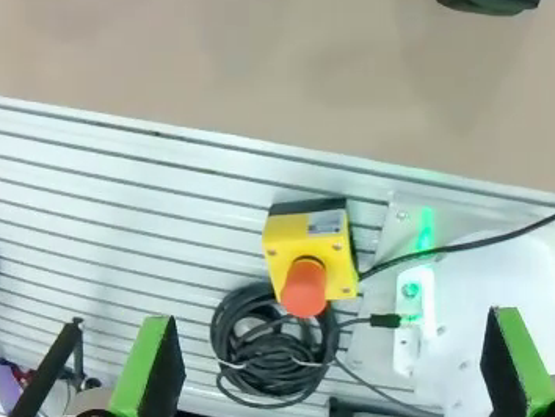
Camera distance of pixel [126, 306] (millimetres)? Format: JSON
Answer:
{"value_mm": 654}
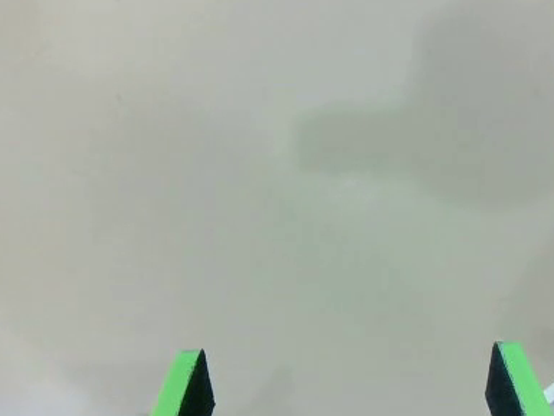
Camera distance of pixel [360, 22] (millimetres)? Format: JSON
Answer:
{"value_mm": 265}
